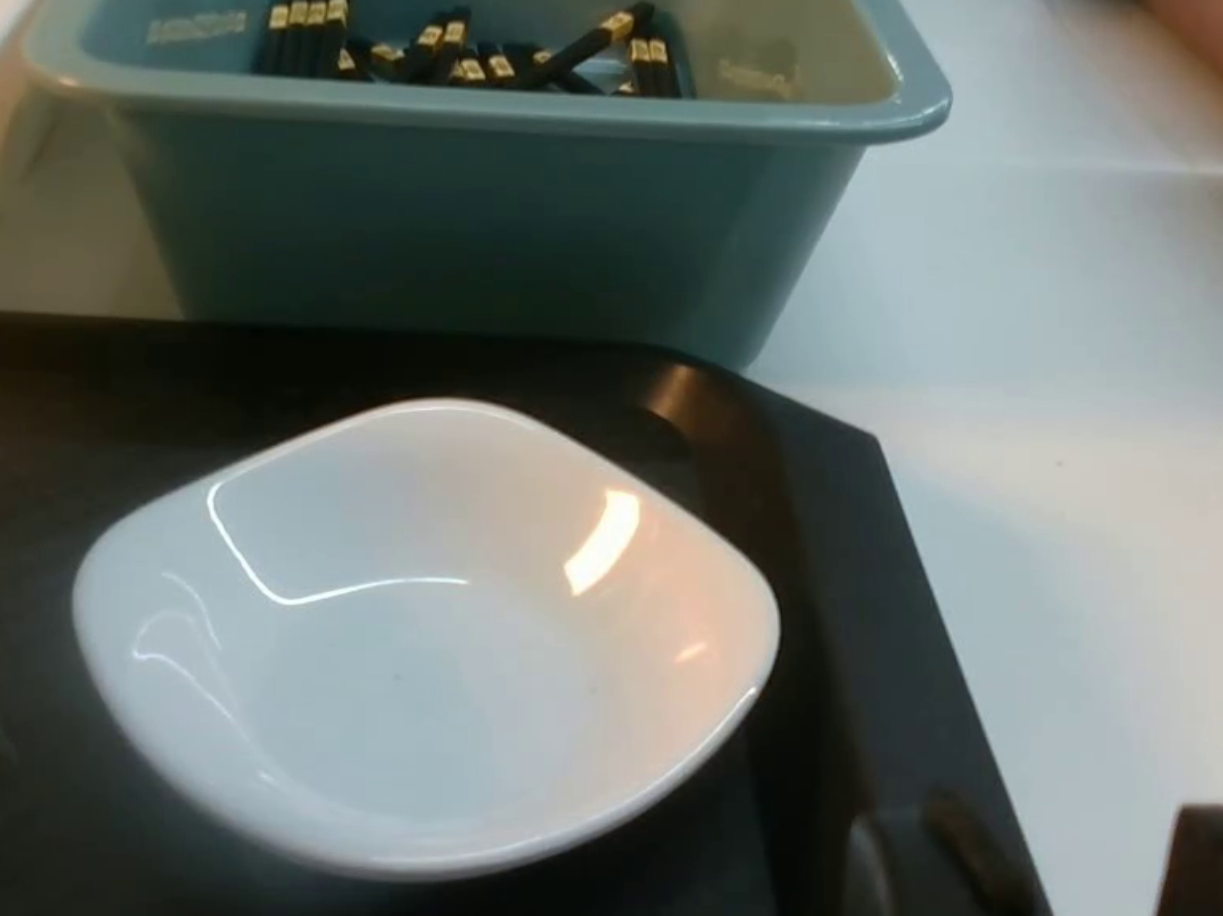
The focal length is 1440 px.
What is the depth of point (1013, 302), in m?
0.47
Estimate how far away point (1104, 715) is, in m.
0.32
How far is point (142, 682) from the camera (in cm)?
28.1
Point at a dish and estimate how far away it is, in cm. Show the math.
Position in the image: (433, 637)
Edge pixels: (151, 764), (705, 524)
Apparent size = √((705 − 151)² + (764 − 524)²) = 604 px
Real size ≈ 12.4 cm
Depth = focal length × real size ÷ apparent size = 1440 × 12.4 ÷ 604 = 29.6 cm
